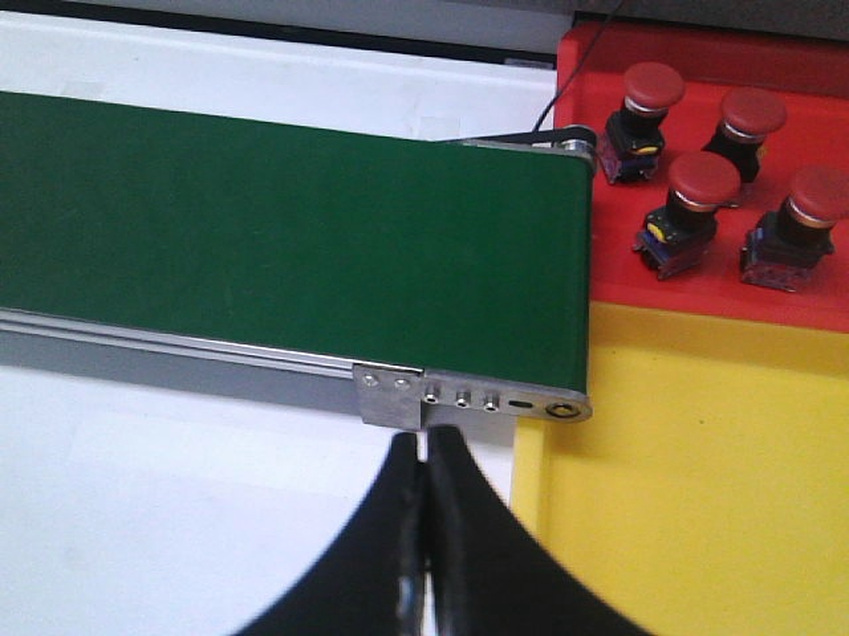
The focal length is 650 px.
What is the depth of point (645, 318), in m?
0.372
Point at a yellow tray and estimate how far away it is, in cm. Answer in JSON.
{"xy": [694, 502], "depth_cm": 33.9}
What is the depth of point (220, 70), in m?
0.528
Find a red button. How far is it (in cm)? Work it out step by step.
Pixel: (653, 82)
Edges: (625, 86), (683, 86)
Size in pixels = 683 - 625 = 58 px
Real size: about 3.4 cm
Depth = focal length * real size / size in pixels = 650 * 3.4 / 58 = 38.1 cm
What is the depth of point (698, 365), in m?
0.381
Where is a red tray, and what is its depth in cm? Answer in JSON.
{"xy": [805, 72], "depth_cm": 48.8}
